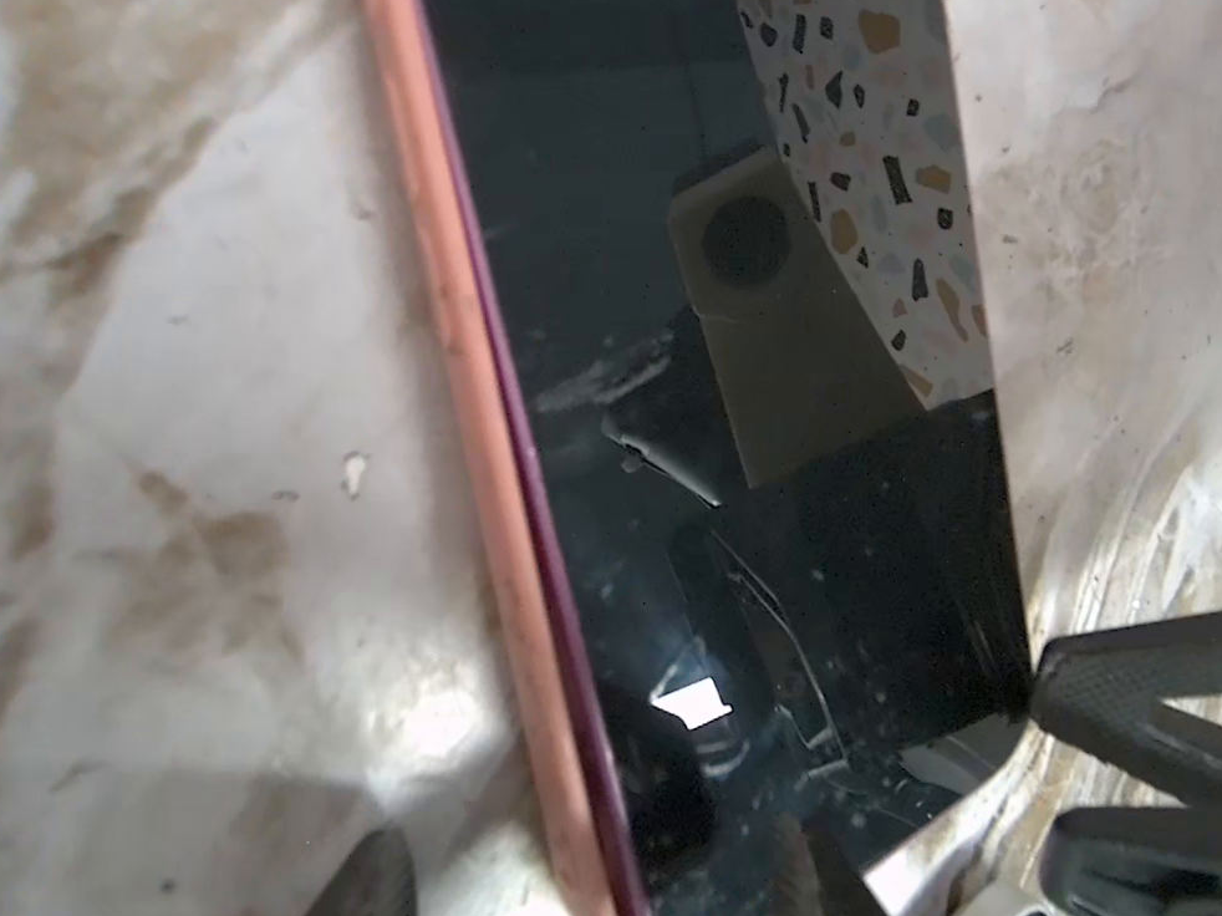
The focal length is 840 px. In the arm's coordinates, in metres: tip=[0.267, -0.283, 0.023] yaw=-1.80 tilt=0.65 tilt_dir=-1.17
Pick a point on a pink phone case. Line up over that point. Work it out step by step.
Pink phone case: at (437, 290)
Spot straight below the gripper: (542, 843)
Gap right in the image ≈ -0.011 m
Gap up in the image ≈ 0.062 m
Image right, in the arm's axes = (cos(yaw), sin(yaw)) = (cos(-1.80), sin(-1.80)) = (-0.227, -0.974)
Image up, in the arm's axes = (-sin(yaw), cos(yaw)) = (0.974, -0.227)
Move = gap right × image right + gap up × image up = -0.011 × (-0.227, -0.974) + 0.062 × (0.974, -0.227) = (0.063, -0.003) m
New position = tip + move = (0.267, -0.283) + (0.063, -0.003) = (0.330, -0.286) m
Length of the move = √(0.063² + (-0.003)²) = 0.063 m
Lined up before the move (within 0.02 m)? 0.063 ≥ 0.02, so no
